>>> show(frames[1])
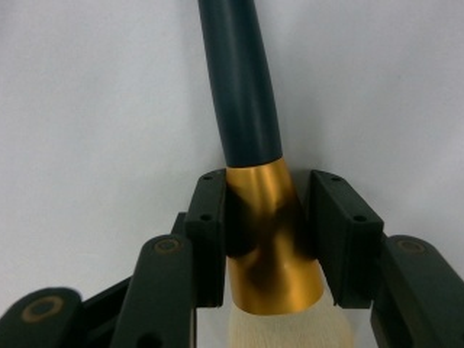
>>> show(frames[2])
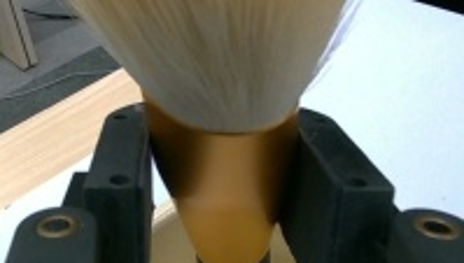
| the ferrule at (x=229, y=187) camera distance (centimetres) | 9.0 |
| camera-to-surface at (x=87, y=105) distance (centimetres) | 42.8 |
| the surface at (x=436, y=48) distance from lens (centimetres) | 43.6 |
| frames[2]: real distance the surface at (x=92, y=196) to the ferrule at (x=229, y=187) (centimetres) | 2.5 |
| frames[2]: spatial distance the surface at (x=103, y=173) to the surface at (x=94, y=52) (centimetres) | 175.2 |
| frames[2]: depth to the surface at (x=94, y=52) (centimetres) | 174.3 |
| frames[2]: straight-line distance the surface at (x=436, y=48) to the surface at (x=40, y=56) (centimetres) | 155.7 |
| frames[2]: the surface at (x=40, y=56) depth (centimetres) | 172.7 |
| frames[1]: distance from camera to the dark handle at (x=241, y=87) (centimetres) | 7.4 |
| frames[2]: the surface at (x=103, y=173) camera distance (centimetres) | 7.9 |
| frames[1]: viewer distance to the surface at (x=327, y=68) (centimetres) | 9.2 |
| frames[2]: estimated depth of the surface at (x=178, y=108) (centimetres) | 8.2 |
